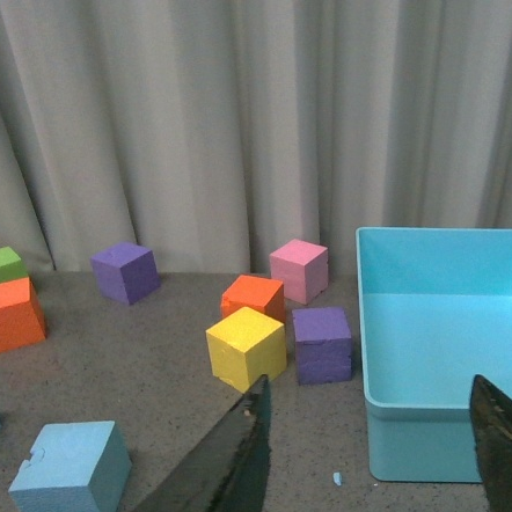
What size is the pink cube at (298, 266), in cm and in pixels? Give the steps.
True span ≈ 9.1 cm
Edges: (298, 240), (298, 301)
Apparent span = 301 - 240 = 61 px
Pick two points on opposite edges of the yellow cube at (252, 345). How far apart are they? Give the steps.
True span ≈ 8.8 cm
Edges: (211, 364), (284, 331)
Apparent span = √((284 - 211)² + (364 - 331)²) = 80 px
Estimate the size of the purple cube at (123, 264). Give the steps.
True span ≈ 9.1 cm
Edges: (117, 244), (136, 302)
Apparent span = √((136 - 117)² + (302 - 244)²) = 61 px
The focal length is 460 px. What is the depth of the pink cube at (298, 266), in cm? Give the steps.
Depth = focal length × true span / apparent span = 460 × 9.1 / 61 = 68.6 cm
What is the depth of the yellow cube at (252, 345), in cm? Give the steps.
Depth = focal length × true span / apparent span = 460 × 8.8 / 80 = 50.6 cm
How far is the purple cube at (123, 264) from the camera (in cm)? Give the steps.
Depth = focal length × true span / apparent span = 460 × 9.1 / 61 = 68.6 cm
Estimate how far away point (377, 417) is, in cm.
35.0
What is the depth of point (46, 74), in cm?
56.4
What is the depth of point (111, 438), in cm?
37.6
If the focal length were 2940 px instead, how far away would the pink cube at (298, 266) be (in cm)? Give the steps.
Depth = focal length × true span / apparent span = 2940 × 9.1 / 61 = 438.6 cm
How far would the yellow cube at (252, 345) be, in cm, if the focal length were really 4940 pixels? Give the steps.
Depth = focal length × true span / apparent span = 4940 × 8.8 / 80 = 543.4 cm
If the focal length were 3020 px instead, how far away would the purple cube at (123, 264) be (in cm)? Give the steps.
Depth = focal length × true span / apparent span = 3020 × 9.1 / 61 = 450.5 cm
